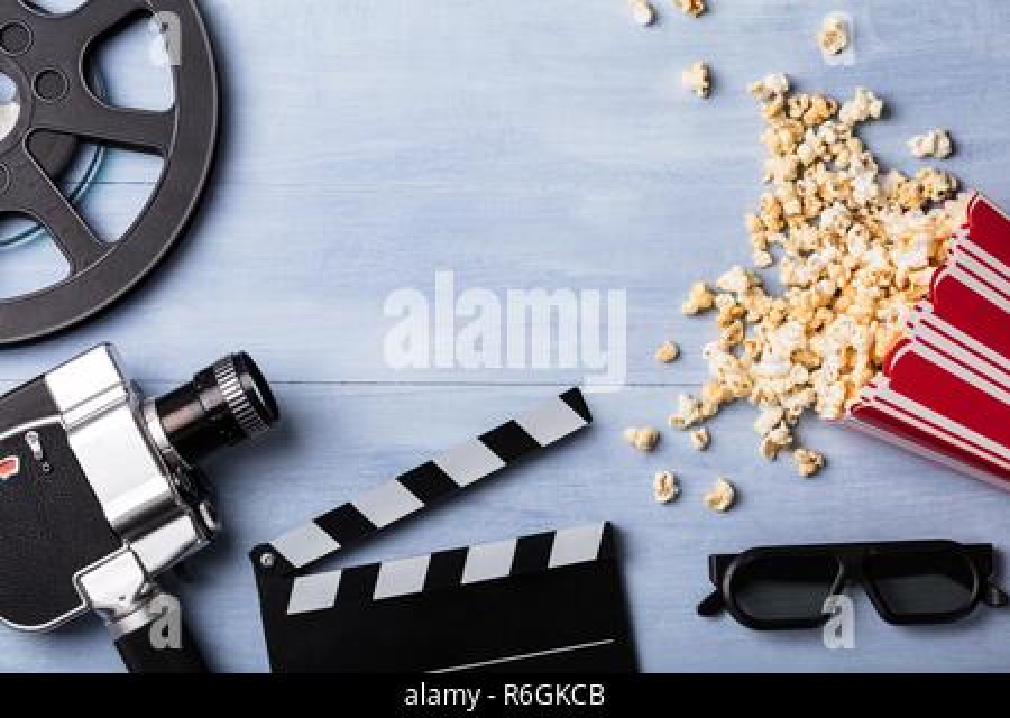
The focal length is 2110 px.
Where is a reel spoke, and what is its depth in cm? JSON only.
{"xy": [111, 124], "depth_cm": 105.9}
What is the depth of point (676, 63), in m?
1.085
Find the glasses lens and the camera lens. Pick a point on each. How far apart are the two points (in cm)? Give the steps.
Glasses lens: pixel (923, 582), depth ≈ 107.3 cm
Camera lens: pixel (216, 409), depth ≈ 101.6 cm
Gap in the image plane ≈ 36.3 cm
Depth gap = 107.3 − 101.6 = 5.7 cm
Distance = √(gap in the image plane² + depth gap²) = √(36.3² + 5.7²) = 36.7 cm
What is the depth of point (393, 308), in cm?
108.2
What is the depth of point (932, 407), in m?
1.038
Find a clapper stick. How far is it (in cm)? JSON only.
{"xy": [450, 584], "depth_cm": 107.3}
